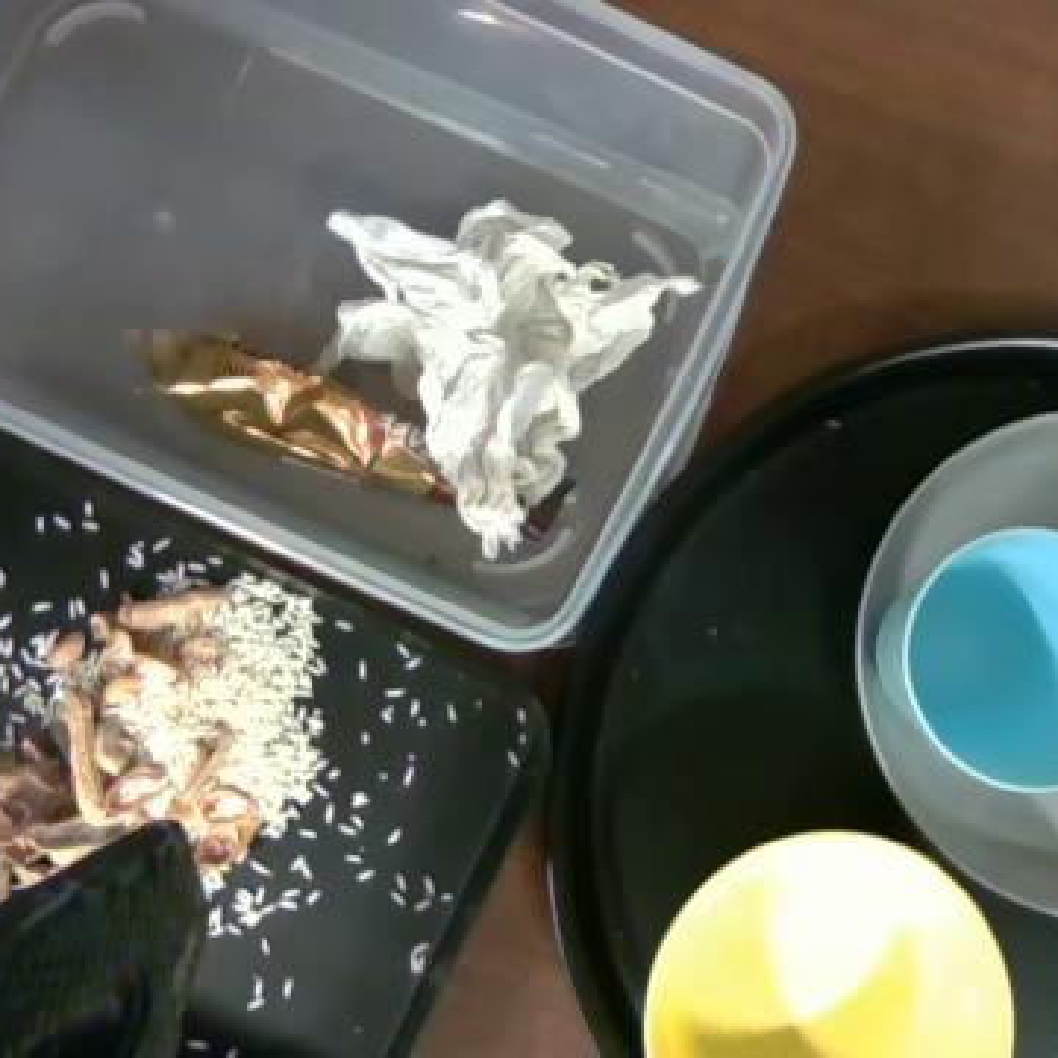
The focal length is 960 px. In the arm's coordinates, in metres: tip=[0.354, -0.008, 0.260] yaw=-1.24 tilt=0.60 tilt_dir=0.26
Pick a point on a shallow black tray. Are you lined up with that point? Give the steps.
Shallow black tray: pixel (718, 762)
Where the gripper would land if it went straight down: (633, 724)
Error right in the image: about 0.032 m
Error up in the image: about -0.014 m
Image right, in the arm's axes = (cos(yaw), sin(yaw)) = (cos(-1.24), sin(-1.24)) = (0.325, -0.946)
Image up, in the arm's axes = (-sin(yaw), cos(yaw)) = (0.946, 0.325)
Move = error right * image right + error up * image up = 0.032 * (0.325, -0.946) + (-0.014) * (0.946, 0.325) = (-0.003, -0.035) m
New position = tip + move = (0.354, -0.008) + (-0.003, -0.035) = (0.351, -0.043) m
Length of the move = sqrt((-0.003)^2 + (-0.035)^2) = 0.035 m
Lined up (within 0.02 m)? 0.035 >= 0.02, so no
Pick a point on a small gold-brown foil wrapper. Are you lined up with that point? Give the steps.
Small gold-brown foil wrapper: pixel (242, 392)
Where the gripper would land if it went straight down: (633, 724)
Error right in the image: about -0.142 m
Error up in the image: about 0.117 m
Image right, in the arm's axes = (cos(yaw), sin(yaw)) = (cos(-1.24), sin(-1.24)) = (0.325, -0.946)
Image up, in the arm's axes = (-sin(yaw), cos(yaw)) = (0.946, 0.325)
Move = error right * image right + error up * image up = -0.142 * (0.325, -0.946) + 0.117 * (0.946, 0.325) = (0.065, 0.172) m
New position = tip + move = (0.354, -0.008) + (0.065, 0.172) = (0.419, 0.164) m
Length of the move = sqrt(0.065^2 + 0.172^2) = 0.184 m
Lined up (within 0.02 m)? 0.184 >= 0.02, so no
